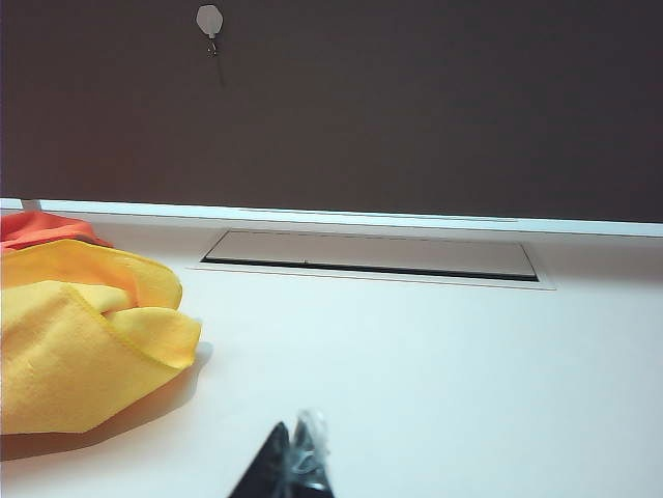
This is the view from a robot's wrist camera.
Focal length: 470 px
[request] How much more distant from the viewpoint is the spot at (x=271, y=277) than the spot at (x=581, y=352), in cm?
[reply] 11.8
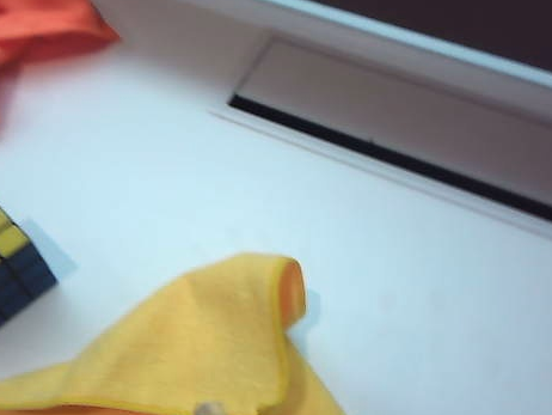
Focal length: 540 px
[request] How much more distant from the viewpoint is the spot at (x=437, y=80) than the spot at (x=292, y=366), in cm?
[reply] 16.0
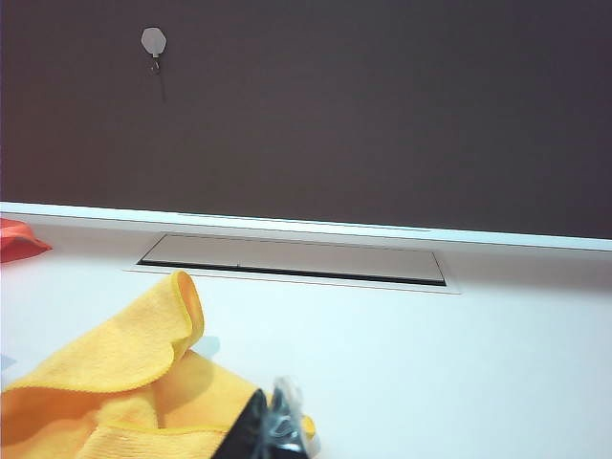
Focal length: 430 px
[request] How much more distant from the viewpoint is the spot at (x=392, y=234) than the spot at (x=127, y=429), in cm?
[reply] 36.0
